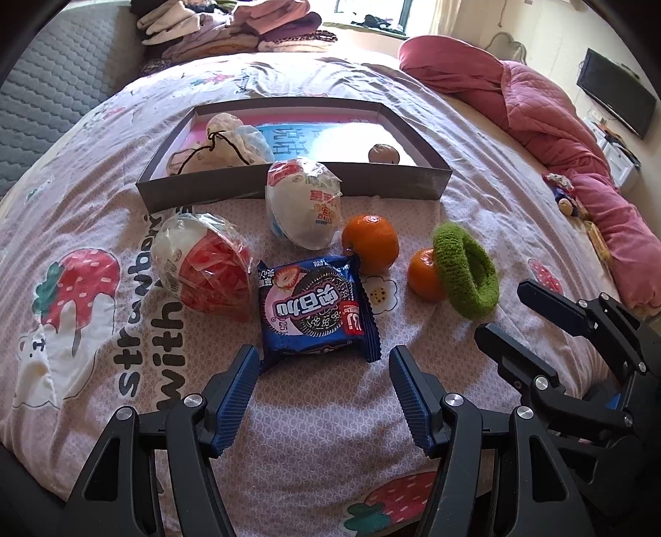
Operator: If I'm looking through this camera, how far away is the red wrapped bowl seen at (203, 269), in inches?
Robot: roughly 4.4 in
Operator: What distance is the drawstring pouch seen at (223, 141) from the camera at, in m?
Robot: roughly 0.186 m
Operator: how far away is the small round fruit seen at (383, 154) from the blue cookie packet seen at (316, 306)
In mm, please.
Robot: roughly 178 mm
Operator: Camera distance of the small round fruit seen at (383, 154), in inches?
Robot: roughly 8.9 in
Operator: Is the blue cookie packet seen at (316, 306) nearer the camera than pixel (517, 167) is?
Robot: yes
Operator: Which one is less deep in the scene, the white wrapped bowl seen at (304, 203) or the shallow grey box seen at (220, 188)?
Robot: the white wrapped bowl
